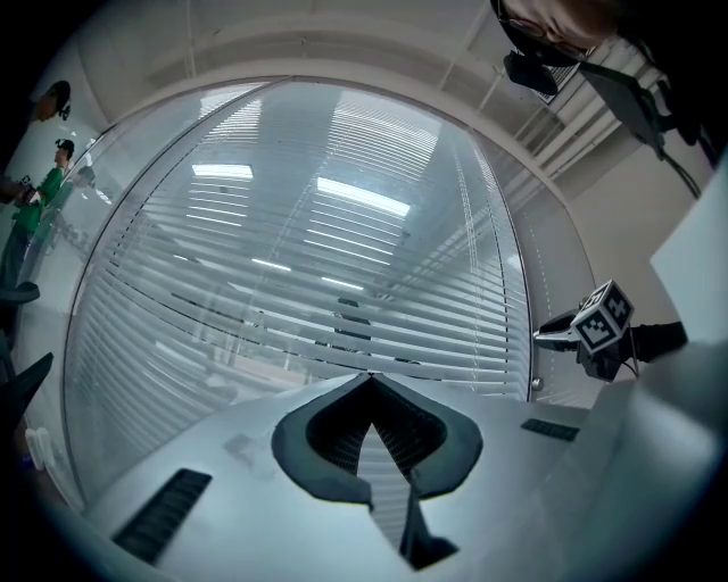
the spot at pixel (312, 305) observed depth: 0.229 m.
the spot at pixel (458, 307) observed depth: 0.293 m.
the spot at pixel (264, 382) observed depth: 0.184 m.
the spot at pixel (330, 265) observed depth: 0.253 m.
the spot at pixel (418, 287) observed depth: 0.278 m.
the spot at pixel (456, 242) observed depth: 0.337 m.
